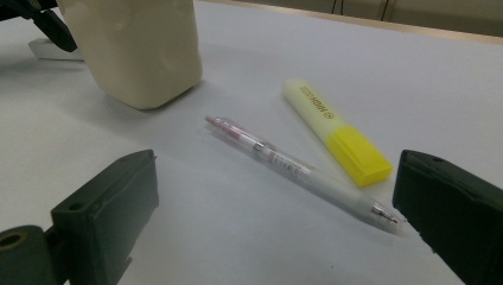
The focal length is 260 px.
> How wide do my fingers need to spread to hold the yellow highlighter @ column 336, row 130 in mm?
23
> Give the depth of the cup @ column 137, row 48 relative to the camera. [mm]
183
> So how far away from us is the yellow highlighter @ column 336, row 130 in this picture in mm?
179
